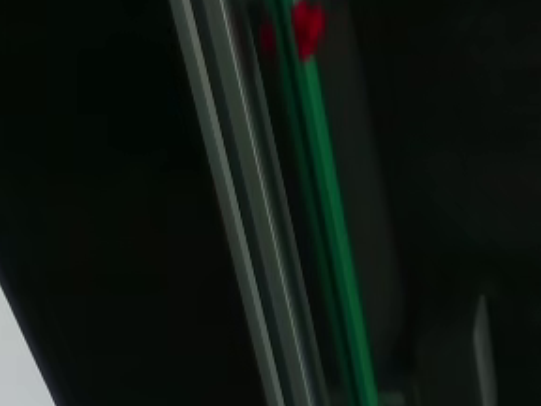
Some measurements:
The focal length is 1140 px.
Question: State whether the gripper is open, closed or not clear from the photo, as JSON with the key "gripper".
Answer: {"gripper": "not clear"}

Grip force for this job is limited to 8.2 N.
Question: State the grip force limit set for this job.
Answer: 8.2 N

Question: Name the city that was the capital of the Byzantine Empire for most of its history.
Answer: The capital of the Byzantine Empire for most of its history was Constantinople.

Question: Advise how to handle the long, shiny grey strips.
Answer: Move slowly and avoid scraping them.

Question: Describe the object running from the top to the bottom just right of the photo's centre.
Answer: It is a long, thin, straight green strip or rod with a dark surrounding.

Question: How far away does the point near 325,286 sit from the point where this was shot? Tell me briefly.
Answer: Roughly 6.5 ft.

